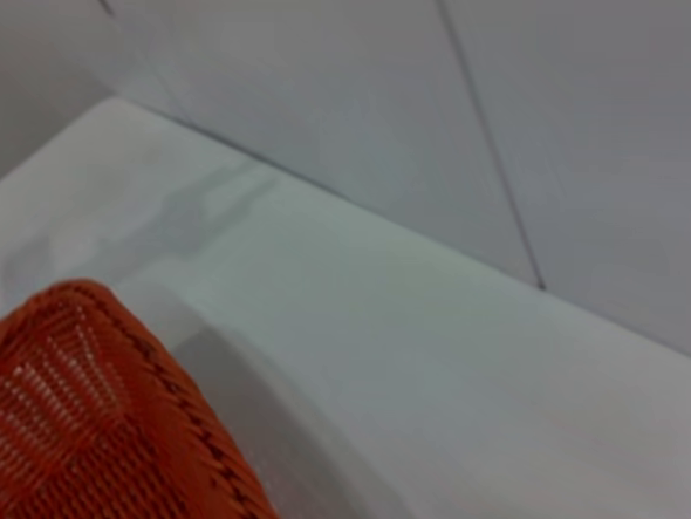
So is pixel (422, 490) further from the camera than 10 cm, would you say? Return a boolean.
True
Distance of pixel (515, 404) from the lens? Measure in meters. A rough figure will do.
~0.35 m.
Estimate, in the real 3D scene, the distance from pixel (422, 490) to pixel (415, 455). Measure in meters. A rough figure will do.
~0.02 m.
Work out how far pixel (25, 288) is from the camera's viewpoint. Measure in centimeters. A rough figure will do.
~61 cm.
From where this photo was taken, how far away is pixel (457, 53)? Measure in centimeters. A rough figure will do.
~28 cm.
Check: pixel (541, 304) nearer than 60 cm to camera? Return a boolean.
True
